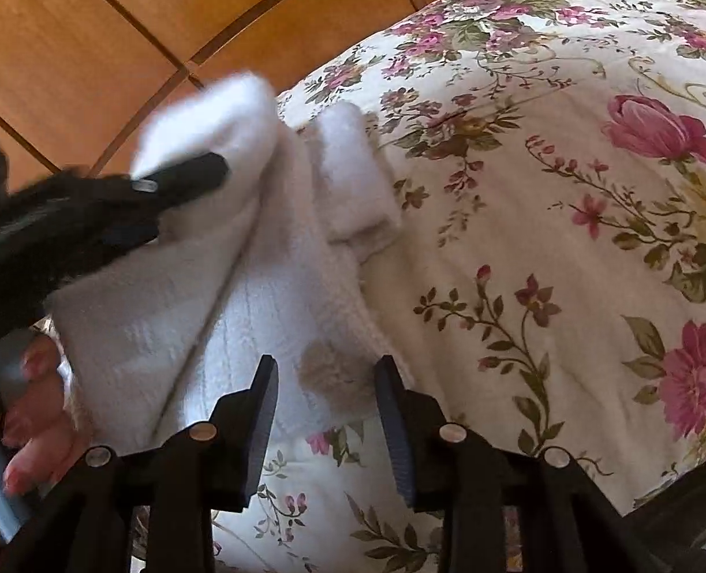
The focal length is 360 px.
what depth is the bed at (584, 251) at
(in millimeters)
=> 115 mm from the camera.
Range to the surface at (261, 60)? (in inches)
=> 19.6 in.
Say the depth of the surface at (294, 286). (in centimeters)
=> Roughly 15.0 cm from the viewpoint.
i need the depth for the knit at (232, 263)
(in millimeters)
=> Its depth is about 162 mm.
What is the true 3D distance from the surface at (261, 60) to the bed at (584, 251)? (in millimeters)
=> Roughly 583 mm.
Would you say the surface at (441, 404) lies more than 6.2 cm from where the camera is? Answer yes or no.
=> Yes.
